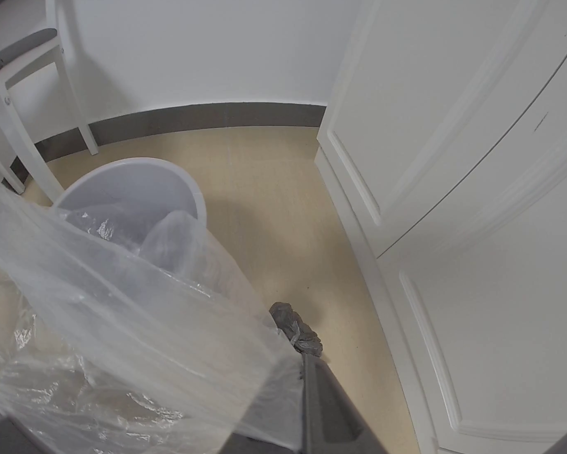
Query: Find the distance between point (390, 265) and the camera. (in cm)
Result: 35.8 cm.
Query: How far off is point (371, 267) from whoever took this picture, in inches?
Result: 17.3 in.
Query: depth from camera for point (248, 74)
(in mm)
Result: 582 mm.
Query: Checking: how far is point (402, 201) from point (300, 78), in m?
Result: 0.560 m.
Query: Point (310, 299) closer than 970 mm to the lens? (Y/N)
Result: Y.
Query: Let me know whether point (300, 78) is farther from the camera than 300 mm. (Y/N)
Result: Y.
